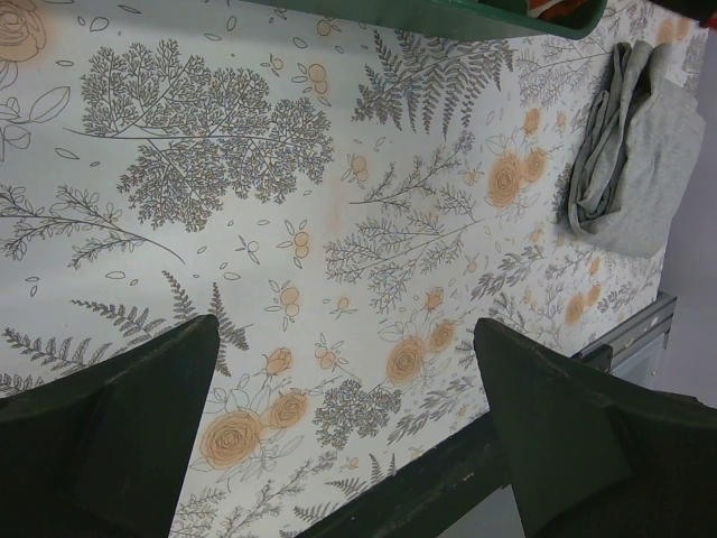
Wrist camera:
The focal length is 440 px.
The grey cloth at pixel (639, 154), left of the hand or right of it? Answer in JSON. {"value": "right"}
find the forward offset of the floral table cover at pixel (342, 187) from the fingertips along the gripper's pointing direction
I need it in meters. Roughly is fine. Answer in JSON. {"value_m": 0.14}
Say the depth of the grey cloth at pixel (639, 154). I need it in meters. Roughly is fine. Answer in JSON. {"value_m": 0.42}
